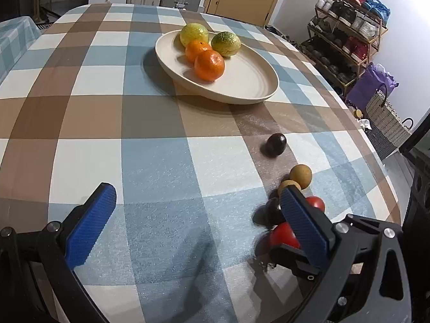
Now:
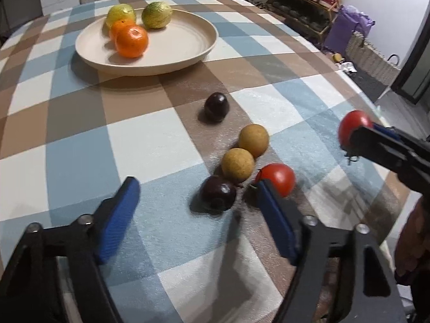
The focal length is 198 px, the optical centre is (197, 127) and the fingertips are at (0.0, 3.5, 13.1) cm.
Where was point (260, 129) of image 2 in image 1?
[308, 169]
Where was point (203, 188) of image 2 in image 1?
[268, 207]
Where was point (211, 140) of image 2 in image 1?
[269, 170]
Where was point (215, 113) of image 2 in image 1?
[275, 149]
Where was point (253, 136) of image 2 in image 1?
[303, 174]
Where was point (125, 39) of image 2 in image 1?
[207, 63]
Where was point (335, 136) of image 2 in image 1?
[350, 185]
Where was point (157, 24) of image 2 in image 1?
[225, 53]
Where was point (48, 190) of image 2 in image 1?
[123, 185]
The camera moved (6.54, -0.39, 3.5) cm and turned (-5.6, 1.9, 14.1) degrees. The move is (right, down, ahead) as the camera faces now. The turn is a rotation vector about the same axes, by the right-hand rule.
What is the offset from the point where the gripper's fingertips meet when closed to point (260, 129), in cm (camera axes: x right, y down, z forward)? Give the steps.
Same point in image 1: (308, 169)
Lens distortion: too large to triangulate
Depth by eye ~ 15.4 cm
Right of the camera ~ 5.1 cm
Down from the camera ~ 0.1 cm
Offset = (right, down, depth) - fingertips = (5.1, 0.1, 15.4) - (0.0, 3.5, 13.1) = (5.1, -3.4, 2.3) cm
Between the fingers? no
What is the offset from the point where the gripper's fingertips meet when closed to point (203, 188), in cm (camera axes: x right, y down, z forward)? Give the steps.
Same point in image 1: (268, 207)
Lens distortion: too large to triangulate
Depth by eye ~ 12.6 cm
Right of the camera = (x - centre x) * depth / focal length = (203 - 197) * 12.6 / 198 = 0.4 cm
Down from the camera = (y - centre y) * depth / focal length = (188 - 127) * 12.6 / 198 = 3.9 cm
Offset = (right, down, depth) - fingertips = (0.4, 3.9, 12.6) - (0.0, 3.5, 13.1) = (0.4, 0.4, -0.5) cm
Between the fingers? yes
